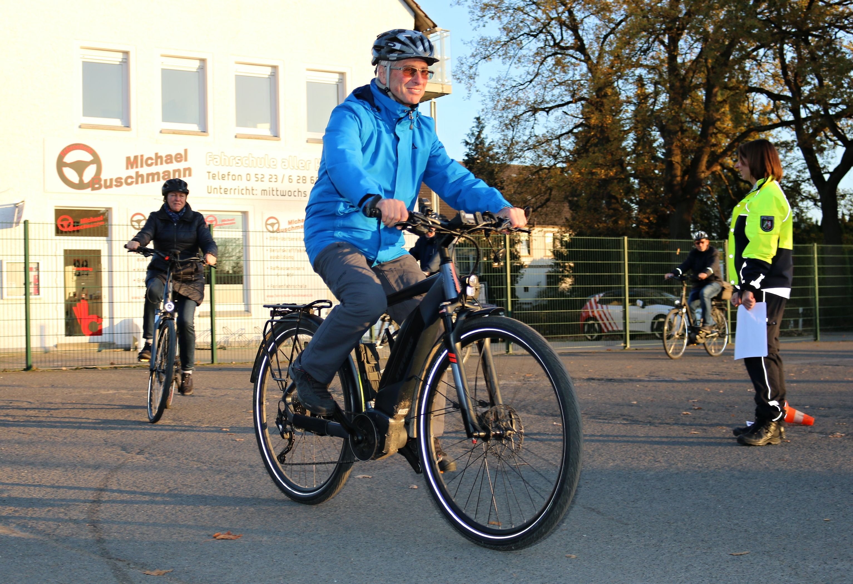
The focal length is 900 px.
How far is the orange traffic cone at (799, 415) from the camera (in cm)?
648.4
